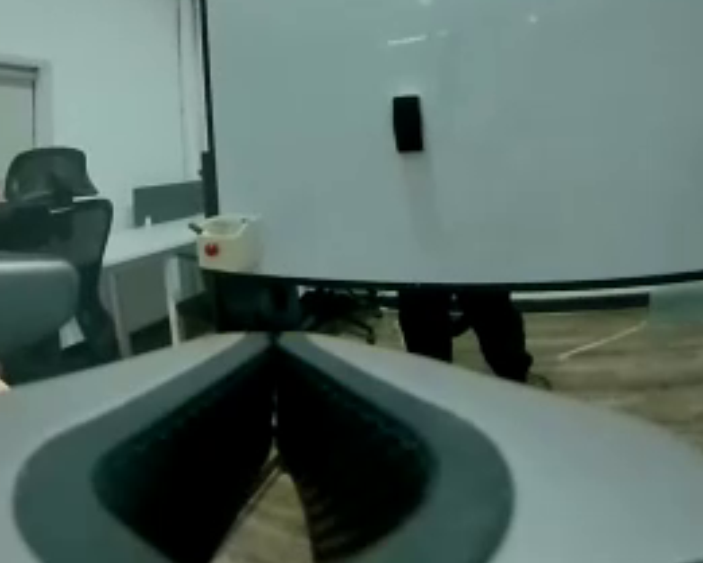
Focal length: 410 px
In terms of depth, which comes first from the camera: pixel [596, 367] or pixel [607, 313]? -> pixel [596, 367]
How far away does pixel [585, 111] sit from the point where this was shot? I need it in centimetres. Leave out the unit. -> 66.8
Pixel [197, 92] is how far from the camera? I need it in centimetres. Leave out the unit. -> 280.6
